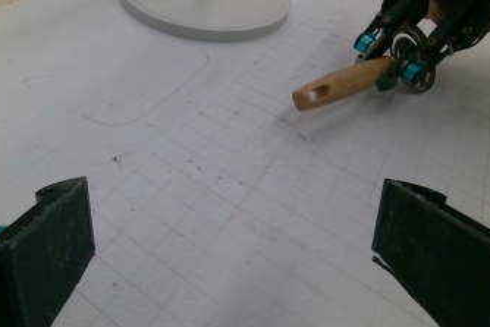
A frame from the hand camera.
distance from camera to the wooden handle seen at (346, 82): 26.0 centimeters
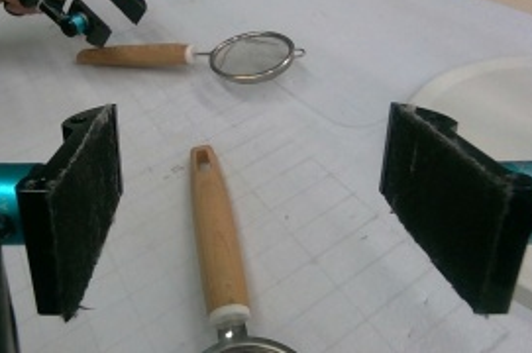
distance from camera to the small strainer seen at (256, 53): 37.0 centimeters
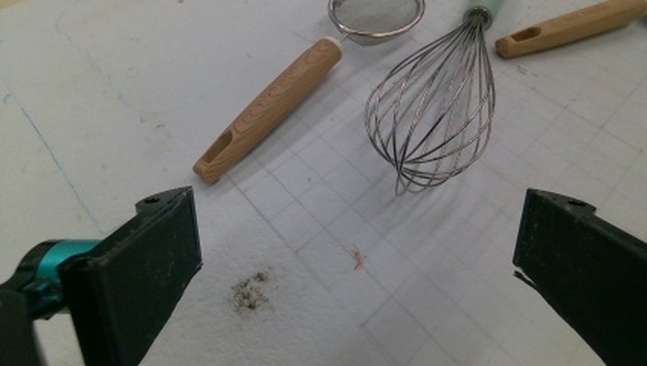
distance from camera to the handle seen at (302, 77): 20.3 centimeters
